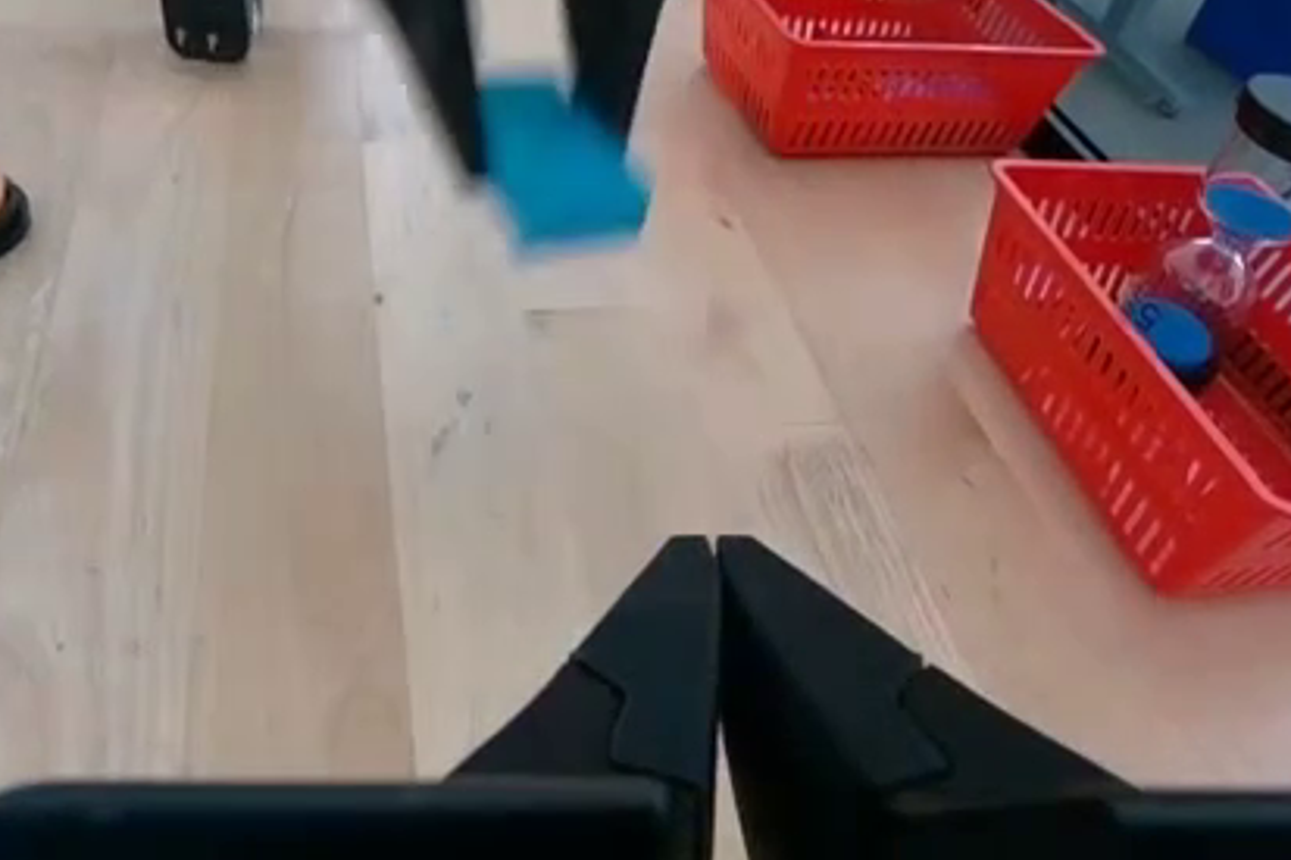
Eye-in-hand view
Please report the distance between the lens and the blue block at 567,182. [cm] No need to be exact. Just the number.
25

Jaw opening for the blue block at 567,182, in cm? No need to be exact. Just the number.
4

